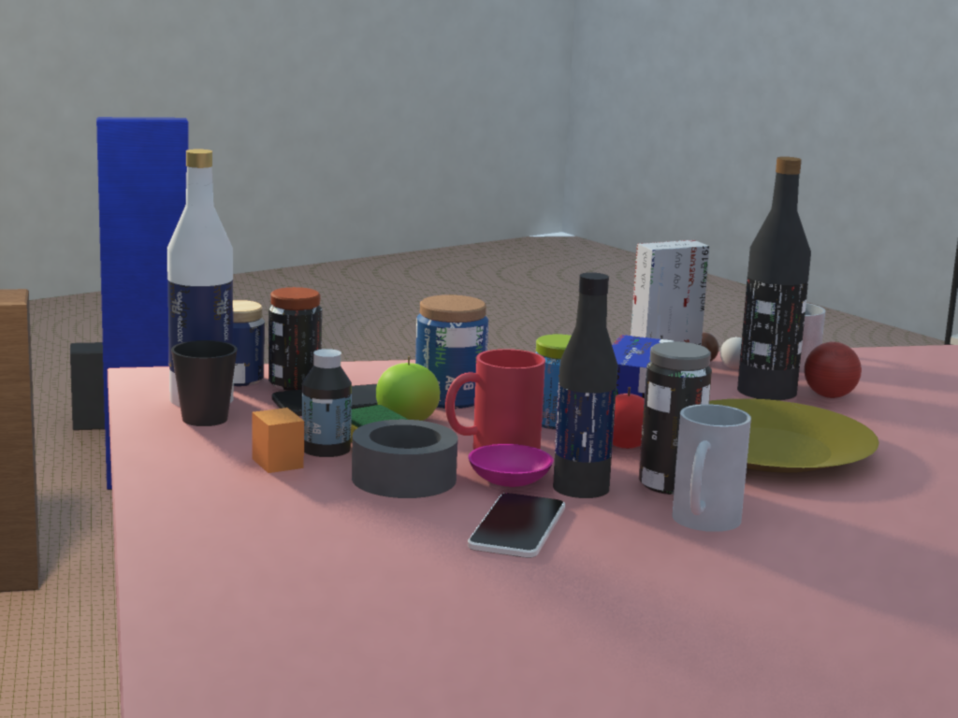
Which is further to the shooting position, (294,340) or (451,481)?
(294,340)

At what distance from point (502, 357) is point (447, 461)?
193 mm

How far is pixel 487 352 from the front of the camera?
70.59 inches

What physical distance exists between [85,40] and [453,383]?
12.797ft

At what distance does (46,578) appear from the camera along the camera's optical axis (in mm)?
3272

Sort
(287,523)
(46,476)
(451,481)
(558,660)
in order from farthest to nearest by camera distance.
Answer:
(46,476), (451,481), (287,523), (558,660)

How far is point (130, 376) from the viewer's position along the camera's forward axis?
2.00 meters

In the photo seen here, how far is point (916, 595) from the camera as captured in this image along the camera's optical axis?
1.46 metres

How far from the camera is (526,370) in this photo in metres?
1.74

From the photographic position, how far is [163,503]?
1.60m

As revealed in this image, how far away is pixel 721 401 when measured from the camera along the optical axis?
6.320 ft

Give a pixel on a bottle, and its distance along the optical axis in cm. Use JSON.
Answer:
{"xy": [198, 267], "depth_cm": 184.3}

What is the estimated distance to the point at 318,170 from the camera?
5.97 meters

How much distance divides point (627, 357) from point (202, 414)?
499mm

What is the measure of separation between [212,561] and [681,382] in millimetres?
511

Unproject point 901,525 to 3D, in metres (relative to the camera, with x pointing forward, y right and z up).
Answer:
(1.624, 0.430, -0.170)

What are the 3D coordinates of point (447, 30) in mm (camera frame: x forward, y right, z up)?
(6178, -121, 1272)

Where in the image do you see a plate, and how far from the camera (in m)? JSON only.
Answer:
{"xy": [801, 436], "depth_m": 1.872}

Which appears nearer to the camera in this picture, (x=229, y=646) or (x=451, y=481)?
(x=229, y=646)
